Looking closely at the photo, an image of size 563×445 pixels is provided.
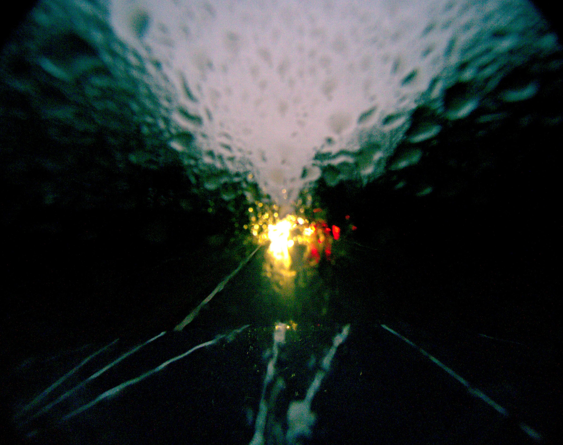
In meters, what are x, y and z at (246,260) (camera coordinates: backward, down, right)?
(-8.99, 1.61, -1.62)

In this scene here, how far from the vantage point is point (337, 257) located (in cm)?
921

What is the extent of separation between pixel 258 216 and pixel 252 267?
66761 millimetres

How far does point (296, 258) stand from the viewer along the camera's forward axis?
9315mm

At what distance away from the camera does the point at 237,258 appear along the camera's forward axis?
9.96m

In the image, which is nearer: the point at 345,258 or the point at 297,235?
the point at 345,258

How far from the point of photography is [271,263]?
27.3 ft

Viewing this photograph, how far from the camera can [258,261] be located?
29.1 feet

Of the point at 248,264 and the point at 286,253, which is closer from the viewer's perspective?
the point at 248,264

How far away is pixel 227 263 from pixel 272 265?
7.83 feet

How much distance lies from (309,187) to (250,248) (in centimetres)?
5815

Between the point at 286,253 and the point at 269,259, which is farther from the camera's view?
the point at 286,253

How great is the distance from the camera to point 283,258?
373 inches

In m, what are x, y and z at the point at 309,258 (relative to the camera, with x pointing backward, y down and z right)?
(-9.15, 1.54, 1.25)

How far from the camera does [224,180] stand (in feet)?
156

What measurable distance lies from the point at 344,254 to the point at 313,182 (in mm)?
63348

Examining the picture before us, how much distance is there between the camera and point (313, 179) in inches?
2866

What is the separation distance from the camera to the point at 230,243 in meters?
18.7

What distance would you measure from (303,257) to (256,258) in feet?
7.26

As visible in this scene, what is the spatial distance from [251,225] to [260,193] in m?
10.9

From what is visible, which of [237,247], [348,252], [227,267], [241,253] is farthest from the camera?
[237,247]

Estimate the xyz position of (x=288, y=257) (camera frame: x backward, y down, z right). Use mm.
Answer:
(-9610, 1590, 290)

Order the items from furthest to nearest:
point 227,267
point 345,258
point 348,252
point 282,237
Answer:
point 282,237, point 348,252, point 345,258, point 227,267
